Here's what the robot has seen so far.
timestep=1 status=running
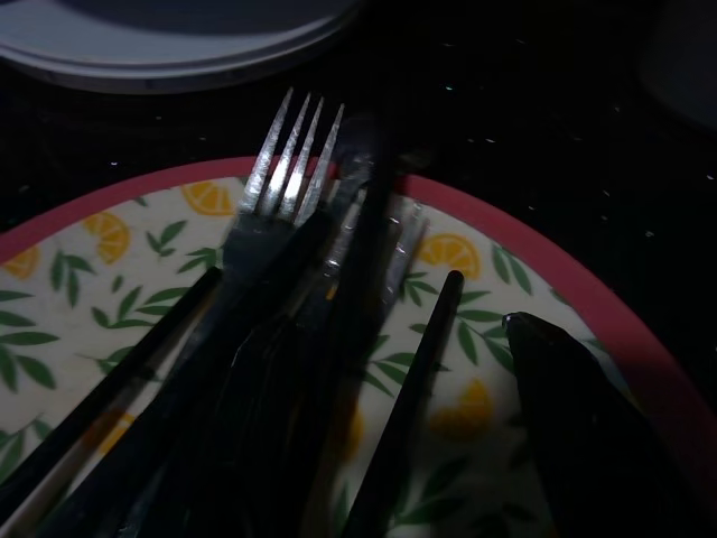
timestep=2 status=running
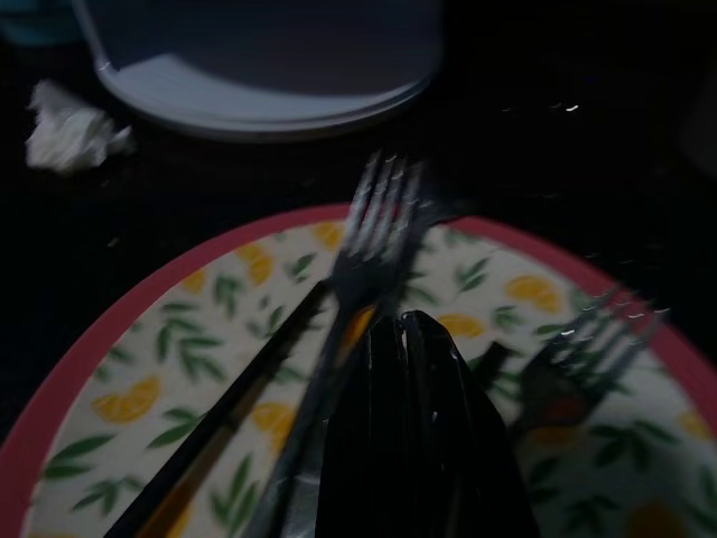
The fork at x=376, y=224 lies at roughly 19.0 cm from the camera.
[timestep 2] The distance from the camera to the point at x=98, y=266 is 19.1 cm.
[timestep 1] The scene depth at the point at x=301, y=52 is 22.2 cm.
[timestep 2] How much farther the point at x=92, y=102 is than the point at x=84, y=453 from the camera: 15.6 cm.
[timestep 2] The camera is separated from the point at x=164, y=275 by 16.6 cm.
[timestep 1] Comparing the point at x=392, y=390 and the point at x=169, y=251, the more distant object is the point at x=169, y=251.
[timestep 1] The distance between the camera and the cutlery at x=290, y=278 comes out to 13.1 cm.
